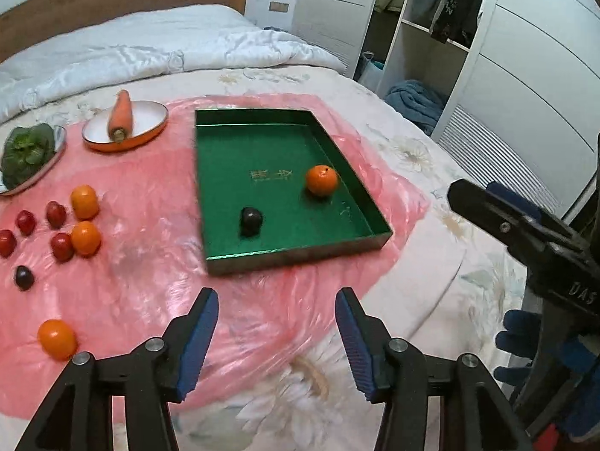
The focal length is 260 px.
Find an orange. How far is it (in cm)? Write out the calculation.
Position in the image: (321, 180)
Endpoints: (305, 181), (339, 181)
Size in the image = 339 - 305 = 34 px
True size ≈ 4.6 cm
Depth = focal length * true size / size in the image = 260 * 4.6 / 34 = 35.2 cm
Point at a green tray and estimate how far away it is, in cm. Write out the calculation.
Position in the image: (363, 198)
Endpoints: (197, 194), (359, 178)
Size in the image = sqrt((359 - 197)^2 + (194 - 178)^2) = 163 px
True size ≈ 22.7 cm
Depth = focal length * true size / size in the image = 260 * 22.7 / 163 = 36.2 cm
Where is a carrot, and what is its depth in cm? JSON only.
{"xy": [120, 115], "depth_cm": 37.1}
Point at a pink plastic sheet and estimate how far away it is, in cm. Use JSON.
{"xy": [154, 245], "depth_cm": 27.1}
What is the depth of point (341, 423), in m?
0.184
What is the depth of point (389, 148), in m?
0.503
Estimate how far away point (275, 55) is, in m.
0.743
